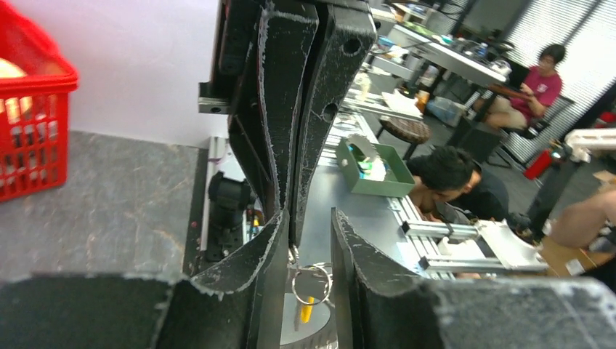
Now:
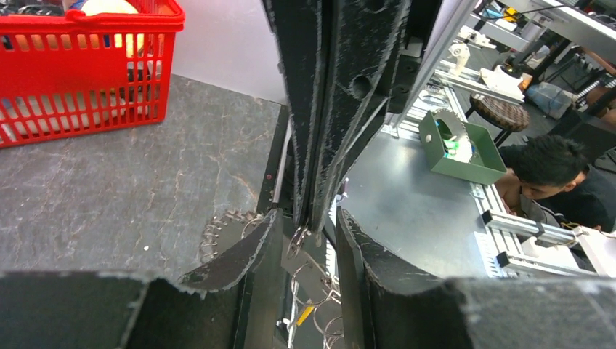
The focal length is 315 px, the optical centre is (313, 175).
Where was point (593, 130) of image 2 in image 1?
[481, 133]
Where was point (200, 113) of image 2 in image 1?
[110, 169]
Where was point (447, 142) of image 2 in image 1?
[361, 163]
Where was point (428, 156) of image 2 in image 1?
[347, 179]
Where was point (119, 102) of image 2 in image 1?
[5, 171]
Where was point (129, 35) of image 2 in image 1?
[12, 100]
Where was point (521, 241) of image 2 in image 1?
[437, 242]
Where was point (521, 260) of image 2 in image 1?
[439, 261]
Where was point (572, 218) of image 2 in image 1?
[477, 213]
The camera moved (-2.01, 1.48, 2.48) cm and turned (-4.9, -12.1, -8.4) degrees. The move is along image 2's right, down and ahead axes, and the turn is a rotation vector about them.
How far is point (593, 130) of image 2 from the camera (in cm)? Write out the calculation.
Match in image 1: (481, 133)
Lens distortion: small
Without the rotation = (481, 133) rotated by (4.9, 12.1, 8.4) degrees = (590, 131)
Shift in x = 590 - 593 = -3 px, too small to triangulate
Depth ≈ 254.5 cm
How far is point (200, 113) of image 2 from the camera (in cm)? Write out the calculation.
Match in image 1: (110, 169)
Lens distortion: small
Without the rotation = (110, 169) rotated by (4.9, 12.1, 8.4) degrees = (197, 122)
Shift in y = 122 - 113 = 9 px, too small to triangulate
Depth ≈ 71.3 cm
